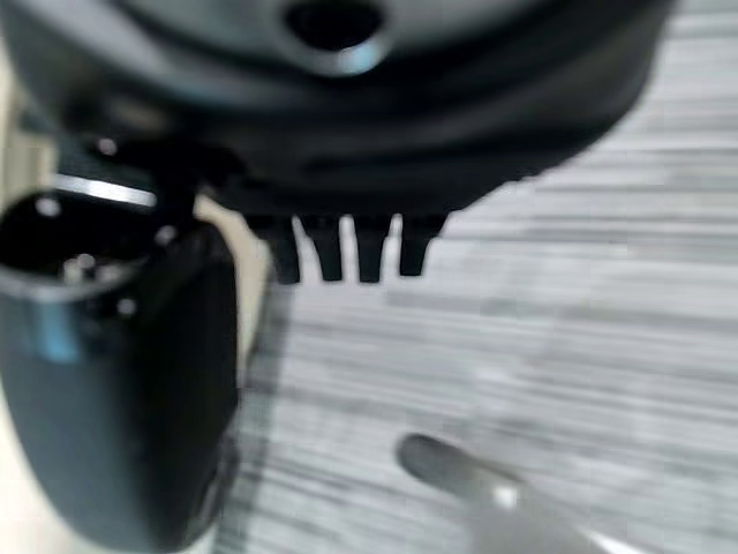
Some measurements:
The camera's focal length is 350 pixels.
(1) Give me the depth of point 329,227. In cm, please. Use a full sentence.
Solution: The depth of point 329,227 is 10.3 cm.
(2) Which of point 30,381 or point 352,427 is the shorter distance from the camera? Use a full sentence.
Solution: Between point 30,381 and point 352,427, the one closer to the camera is point 30,381.
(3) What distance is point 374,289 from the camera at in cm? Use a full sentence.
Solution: From where the picture was taken, point 374,289 is about 62.0 cm away.
